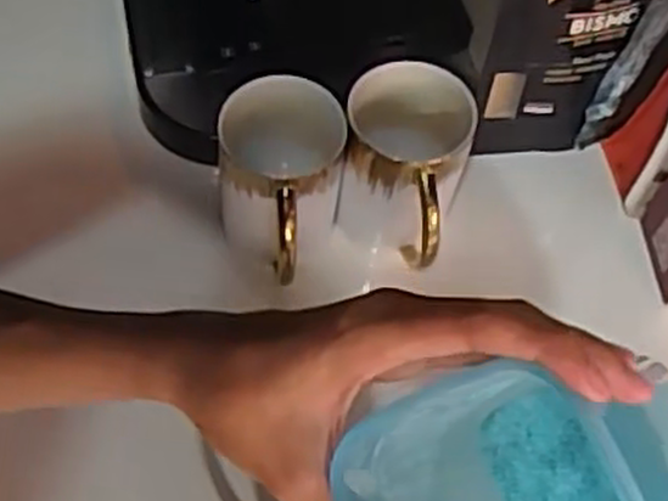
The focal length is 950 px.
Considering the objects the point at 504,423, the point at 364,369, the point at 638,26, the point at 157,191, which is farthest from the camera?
the point at 157,191

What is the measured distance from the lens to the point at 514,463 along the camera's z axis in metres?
0.42

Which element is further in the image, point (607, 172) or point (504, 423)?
point (607, 172)

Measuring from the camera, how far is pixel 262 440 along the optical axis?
0.34m

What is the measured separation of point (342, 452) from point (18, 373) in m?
0.14

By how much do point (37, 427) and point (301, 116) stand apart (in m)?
0.22

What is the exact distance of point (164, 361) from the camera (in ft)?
1.16

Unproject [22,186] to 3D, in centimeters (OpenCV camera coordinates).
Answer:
(-19.8, -4.1, 59.4)

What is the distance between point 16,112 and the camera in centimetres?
61.9

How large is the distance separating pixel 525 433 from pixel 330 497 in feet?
0.40

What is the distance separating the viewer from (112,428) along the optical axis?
492mm

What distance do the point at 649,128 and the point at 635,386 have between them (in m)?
0.31

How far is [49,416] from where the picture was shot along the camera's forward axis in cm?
49.1

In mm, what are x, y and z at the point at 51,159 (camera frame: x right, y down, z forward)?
(-183, -59, 606)

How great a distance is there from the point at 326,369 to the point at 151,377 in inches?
2.95

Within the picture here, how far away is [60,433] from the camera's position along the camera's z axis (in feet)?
1.61

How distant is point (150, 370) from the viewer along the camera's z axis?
1.164 feet

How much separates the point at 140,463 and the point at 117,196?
19.0cm

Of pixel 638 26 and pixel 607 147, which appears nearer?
pixel 638 26

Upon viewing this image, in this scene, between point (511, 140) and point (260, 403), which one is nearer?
point (260, 403)

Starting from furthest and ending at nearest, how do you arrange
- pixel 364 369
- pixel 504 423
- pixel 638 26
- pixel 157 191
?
1. pixel 157 191
2. pixel 638 26
3. pixel 504 423
4. pixel 364 369

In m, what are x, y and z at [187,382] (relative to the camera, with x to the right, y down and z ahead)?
(-0.053, 0.048, 0.346)

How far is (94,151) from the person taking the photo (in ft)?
2.01
